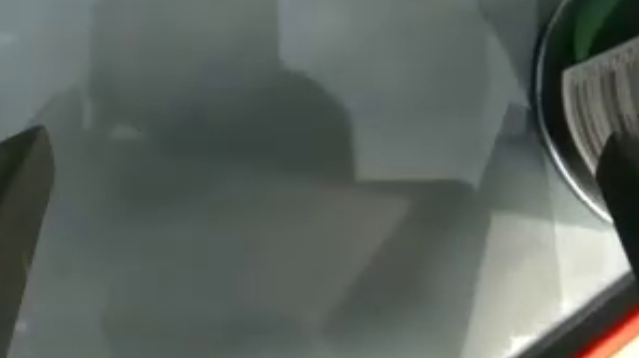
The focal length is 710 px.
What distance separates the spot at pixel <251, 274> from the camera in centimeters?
15.1

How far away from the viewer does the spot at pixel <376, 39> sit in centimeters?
16.1

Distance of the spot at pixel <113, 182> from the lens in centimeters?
15.1

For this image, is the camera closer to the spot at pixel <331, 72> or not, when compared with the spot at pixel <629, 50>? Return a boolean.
false

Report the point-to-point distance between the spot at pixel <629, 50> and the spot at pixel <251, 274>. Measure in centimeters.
8.5

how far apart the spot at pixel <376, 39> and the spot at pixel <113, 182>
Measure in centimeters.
6.6

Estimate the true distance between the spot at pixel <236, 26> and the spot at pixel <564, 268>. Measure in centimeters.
9.0

